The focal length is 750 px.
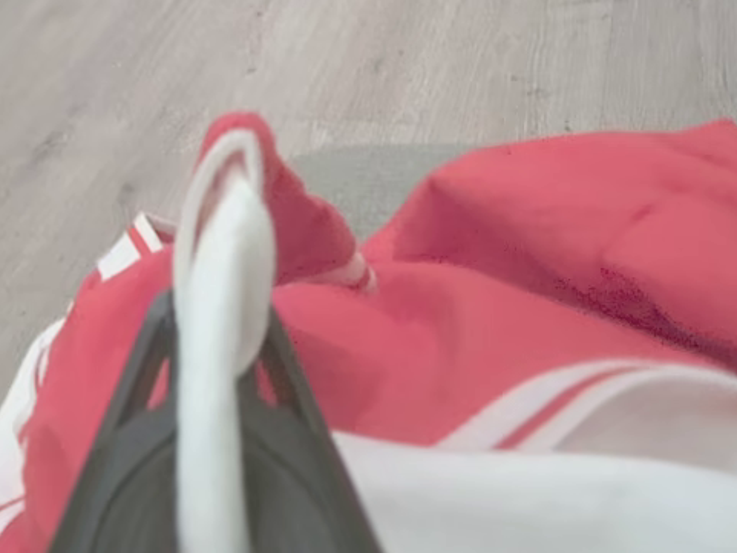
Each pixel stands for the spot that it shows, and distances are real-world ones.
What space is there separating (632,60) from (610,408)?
0.85 m

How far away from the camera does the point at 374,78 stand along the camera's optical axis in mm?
932

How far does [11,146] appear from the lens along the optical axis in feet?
3.07

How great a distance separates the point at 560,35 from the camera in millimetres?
942

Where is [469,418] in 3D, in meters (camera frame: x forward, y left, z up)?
(0.126, -0.015, -0.023)

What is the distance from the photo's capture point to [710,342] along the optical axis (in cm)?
14.5

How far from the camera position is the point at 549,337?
137mm

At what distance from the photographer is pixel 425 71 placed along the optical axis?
3.057ft

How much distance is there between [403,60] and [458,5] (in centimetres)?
12.9

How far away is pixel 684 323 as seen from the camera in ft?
0.48

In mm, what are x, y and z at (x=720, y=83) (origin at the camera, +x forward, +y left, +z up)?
(853, -359, 202)

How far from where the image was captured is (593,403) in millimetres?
122

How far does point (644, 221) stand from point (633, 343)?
0.03 m

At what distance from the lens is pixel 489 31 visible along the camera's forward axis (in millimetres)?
964

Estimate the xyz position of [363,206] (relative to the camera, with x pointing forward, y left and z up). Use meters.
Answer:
(0.292, 0.002, 0.027)

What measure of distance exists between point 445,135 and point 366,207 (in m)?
0.58

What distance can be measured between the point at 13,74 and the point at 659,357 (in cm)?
113.5
